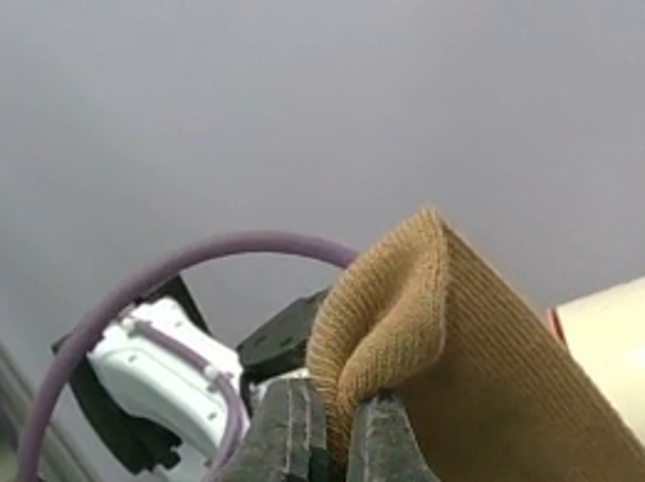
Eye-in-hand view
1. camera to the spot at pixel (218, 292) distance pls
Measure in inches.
I'd estimate 33.9 in.
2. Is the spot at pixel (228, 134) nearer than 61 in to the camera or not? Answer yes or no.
Yes
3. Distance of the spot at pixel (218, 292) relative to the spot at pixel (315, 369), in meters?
Close to 0.723 m.
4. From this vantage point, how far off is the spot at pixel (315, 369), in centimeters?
The camera is 14.3 cm from the spot at pixel (315, 369).
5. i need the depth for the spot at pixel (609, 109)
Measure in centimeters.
Estimated at 80.6 cm.
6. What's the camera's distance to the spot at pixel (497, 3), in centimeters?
The depth is 77.6 cm.
